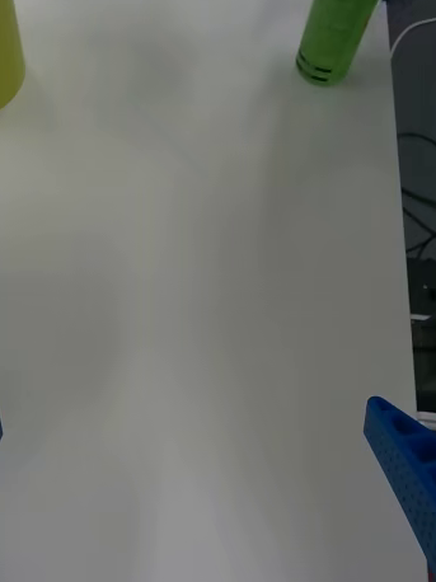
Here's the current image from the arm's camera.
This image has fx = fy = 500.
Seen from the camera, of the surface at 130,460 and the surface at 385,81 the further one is the surface at 385,81.
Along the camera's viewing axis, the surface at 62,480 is 38.5 cm out.
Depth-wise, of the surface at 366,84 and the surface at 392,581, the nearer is the surface at 392,581.
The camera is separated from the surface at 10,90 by 52.2 cm.
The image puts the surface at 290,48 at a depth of 59.0 cm.
